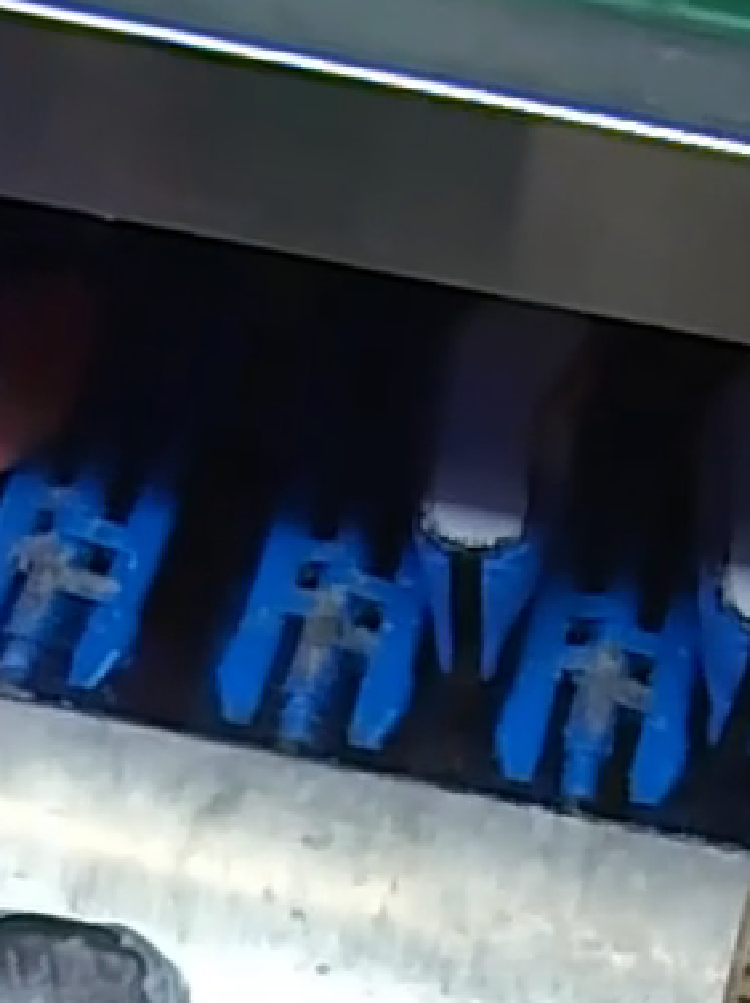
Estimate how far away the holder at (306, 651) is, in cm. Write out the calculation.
Edges: (298, 524), (298, 748)
Actual span: about 11.5 cm
Apparent span = 748 - 524 = 224 px
Focal length: about 1600 px
Distance = focal length * actual span / apparent span = 1600 * 11.5 / 224 = 82.1 cm
